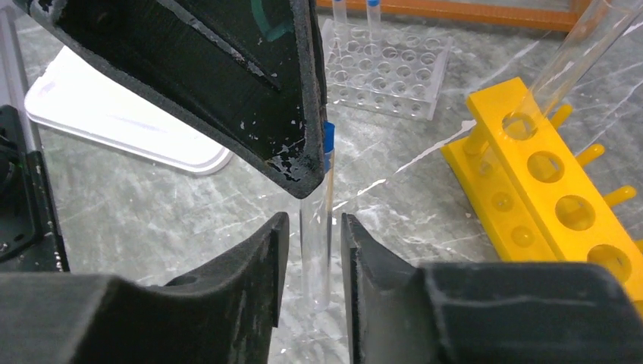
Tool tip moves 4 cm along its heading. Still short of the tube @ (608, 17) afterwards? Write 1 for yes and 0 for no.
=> 1
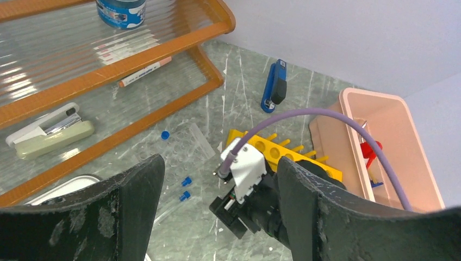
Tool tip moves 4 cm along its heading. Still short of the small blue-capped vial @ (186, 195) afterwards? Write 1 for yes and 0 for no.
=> 1
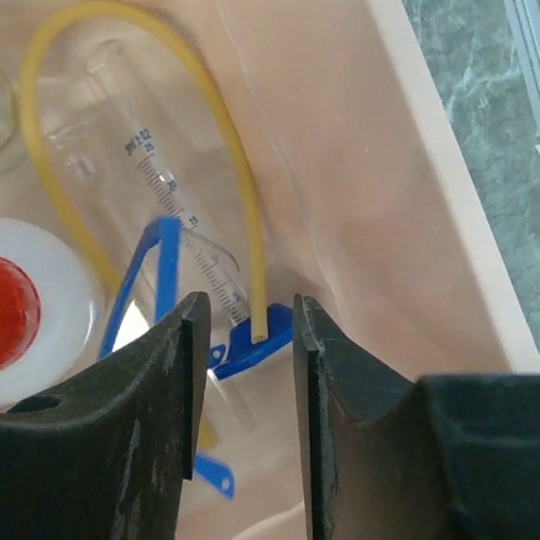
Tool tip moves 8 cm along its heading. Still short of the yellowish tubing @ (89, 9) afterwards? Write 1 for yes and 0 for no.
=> 1
